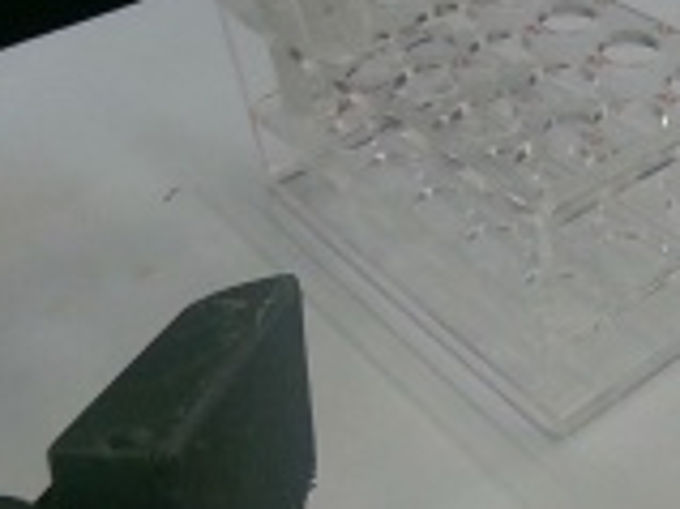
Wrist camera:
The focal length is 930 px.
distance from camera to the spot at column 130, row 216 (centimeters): 34.2
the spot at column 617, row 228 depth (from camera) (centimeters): 27.2
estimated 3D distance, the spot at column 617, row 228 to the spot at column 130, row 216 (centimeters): 16.7
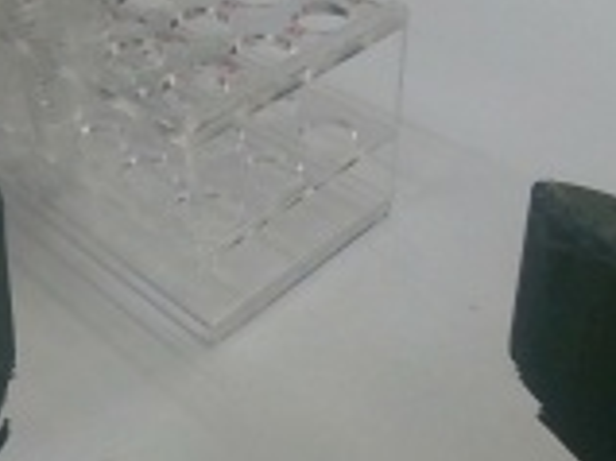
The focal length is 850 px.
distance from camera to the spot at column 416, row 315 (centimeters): 24.7
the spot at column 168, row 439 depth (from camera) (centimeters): 21.3
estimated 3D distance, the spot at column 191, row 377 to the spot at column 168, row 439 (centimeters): 2.1
